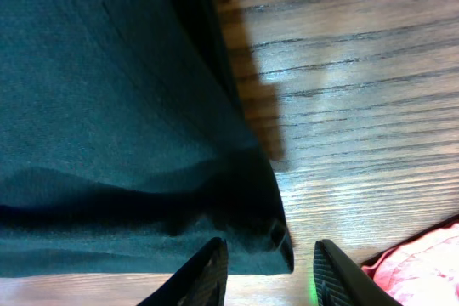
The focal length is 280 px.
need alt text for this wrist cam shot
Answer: Black gripper fingers next to a dark teal cloth on a wood-grain surface, with part of a coral cloth in the corner.
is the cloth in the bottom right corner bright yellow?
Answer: No, the cloth in that corner is pinkish red.
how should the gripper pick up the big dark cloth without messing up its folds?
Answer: Pinch all the layers together at a folded edge and lift slowly.
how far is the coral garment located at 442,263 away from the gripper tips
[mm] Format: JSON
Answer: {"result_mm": 146}
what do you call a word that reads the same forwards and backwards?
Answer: It's called a palindrome.
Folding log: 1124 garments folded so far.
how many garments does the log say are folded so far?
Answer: The log says 1124 garments have been folded so far.
